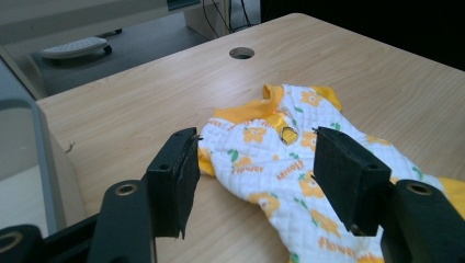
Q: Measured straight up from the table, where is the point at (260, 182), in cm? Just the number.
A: 3.0
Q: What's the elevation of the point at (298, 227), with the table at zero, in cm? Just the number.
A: 4.5
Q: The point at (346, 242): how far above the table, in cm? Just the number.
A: 3.6
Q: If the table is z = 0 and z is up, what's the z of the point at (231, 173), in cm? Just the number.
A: 2.0
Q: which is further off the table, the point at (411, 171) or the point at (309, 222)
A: point at (309, 222)
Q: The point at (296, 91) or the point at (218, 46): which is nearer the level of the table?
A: point at (218, 46)
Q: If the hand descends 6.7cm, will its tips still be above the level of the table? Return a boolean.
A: True
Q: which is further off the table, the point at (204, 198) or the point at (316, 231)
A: point at (316, 231)
